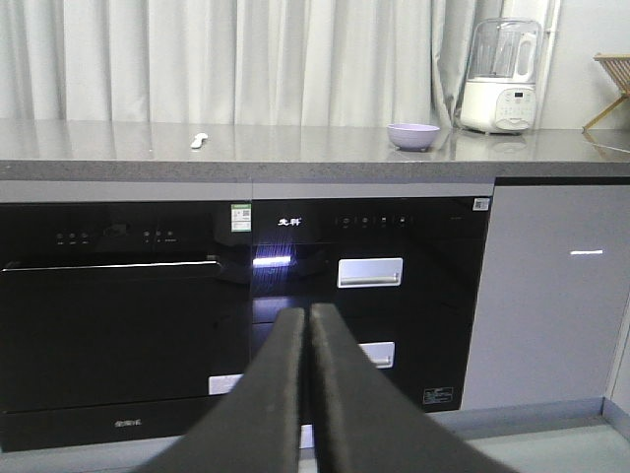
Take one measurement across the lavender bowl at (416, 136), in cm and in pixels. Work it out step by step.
Physical size ≈ 11.5 cm
Edges: (389, 136), (435, 136)
Size in the image = 435 − 389 = 46 px
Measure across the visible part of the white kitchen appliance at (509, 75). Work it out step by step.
Physical size ≈ 20.8 cm
Edges: (468, 73), (534, 77)
Size in the image = √((534 − 468)² + (77 − 73)²) = 66 px
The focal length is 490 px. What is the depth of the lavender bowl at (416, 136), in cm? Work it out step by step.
Distance = focal length × physical size / size in the image = 490 × 11.5 / 46 = 122.5 cm
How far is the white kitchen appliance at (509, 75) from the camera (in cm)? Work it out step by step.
Distance = focal length × physical size / size in the image = 490 × 20.8 / 66 = 154.4 cm
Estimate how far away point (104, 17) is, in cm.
151.4
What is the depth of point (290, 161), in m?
1.082
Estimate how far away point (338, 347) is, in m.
0.097
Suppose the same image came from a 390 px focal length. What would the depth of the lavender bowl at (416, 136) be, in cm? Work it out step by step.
Distance = focal length × physical size / size in the image = 390 × 11.5 / 46 = 97.5 cm
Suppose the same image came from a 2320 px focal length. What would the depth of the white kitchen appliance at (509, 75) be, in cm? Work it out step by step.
Distance = focal length × physical size / size in the image = 2320 × 20.8 / 66 = 731.2 cm
